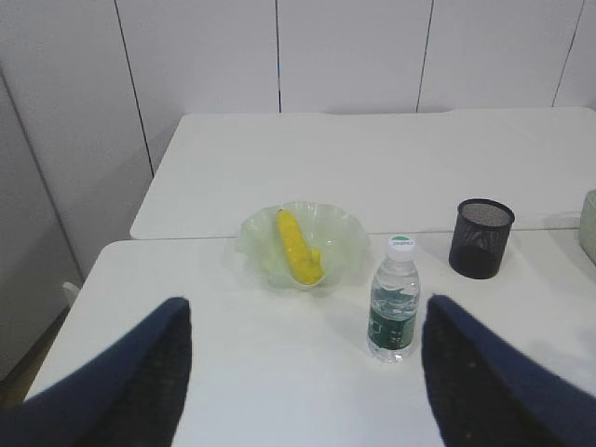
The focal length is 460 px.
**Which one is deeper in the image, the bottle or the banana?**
the banana

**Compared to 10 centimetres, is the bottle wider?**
nope

